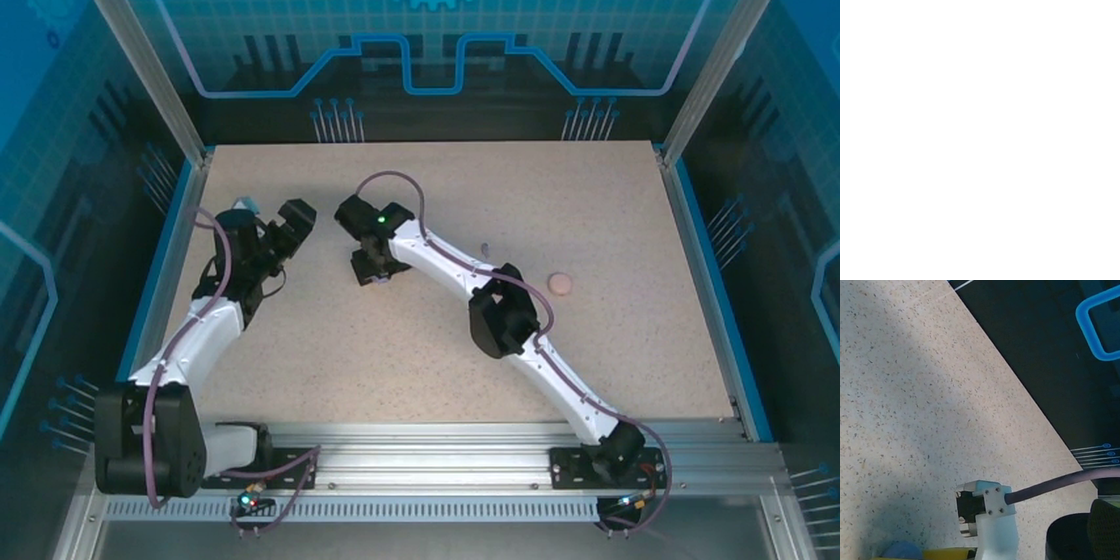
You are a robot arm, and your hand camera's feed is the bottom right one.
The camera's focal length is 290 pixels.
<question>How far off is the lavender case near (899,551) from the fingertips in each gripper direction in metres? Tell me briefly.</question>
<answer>To get to the lavender case near (899,551): 0.046 m left, 0.166 m down and 0.111 m forward.</answer>
